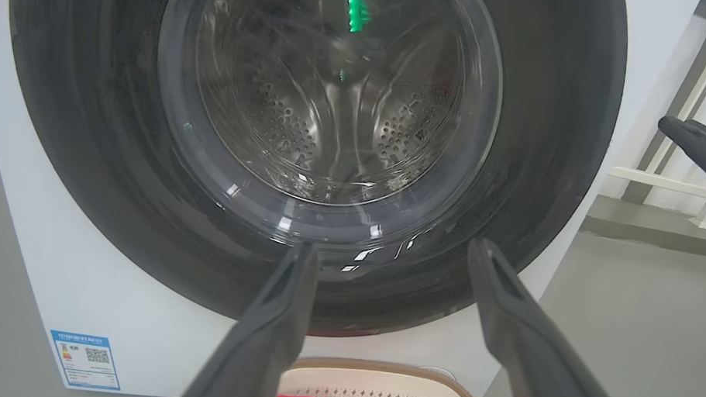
Point column 127, row 375 is at a depth of 522 mm.
The 3D distance between the washing machine door at column 90, row 112 and point column 546, row 98 comes to 377 mm.
Between point column 546, row 98 and point column 8, row 377, the more distant from the lens is point column 8, row 377.
The vector from point column 127, row 375 to point column 691, row 386 has a length of 1046 mm.
The z-distance from the camera to the washing machine door at column 90, row 112 is 319 mm.
The camera sees point column 691, row 386 at a depth of 723 mm.
